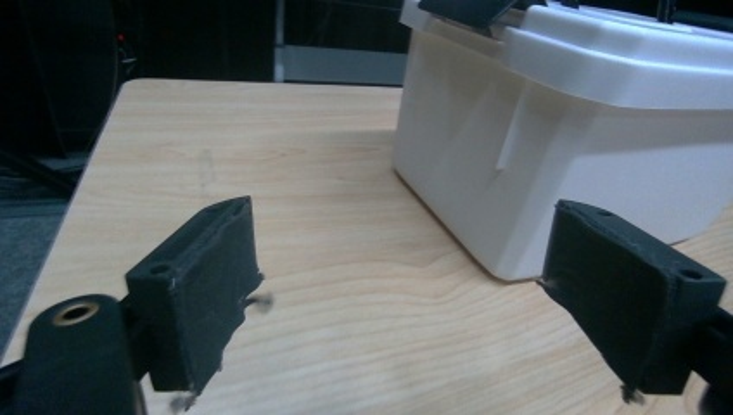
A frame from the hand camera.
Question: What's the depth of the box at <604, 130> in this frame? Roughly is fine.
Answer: 17 centimetres

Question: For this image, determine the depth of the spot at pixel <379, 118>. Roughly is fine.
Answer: 43 centimetres

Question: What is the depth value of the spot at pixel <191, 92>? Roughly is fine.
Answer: 42 centimetres

